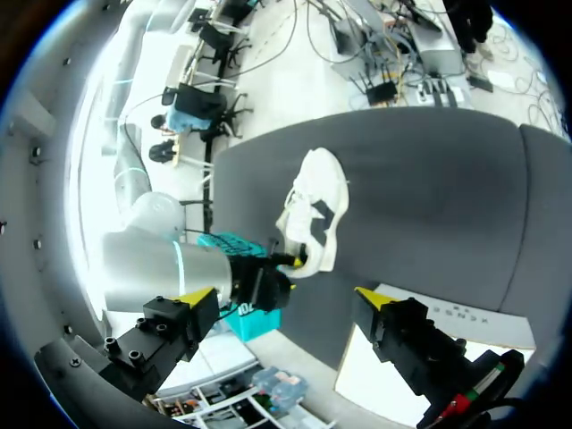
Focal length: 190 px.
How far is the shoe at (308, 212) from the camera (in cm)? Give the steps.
Actual size ~ 12.1 cm
Opposite edges: (284, 207), (339, 220)
Size in pixels = sqrt((339 - 284)**2 + (220 - 207)**2) = 57 px
Depth = focal length * actual size / size in pixels = 190 * 12.1 / 57 = 40.3 cm
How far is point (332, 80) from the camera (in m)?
1.145
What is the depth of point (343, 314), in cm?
41.4
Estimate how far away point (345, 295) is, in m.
0.411
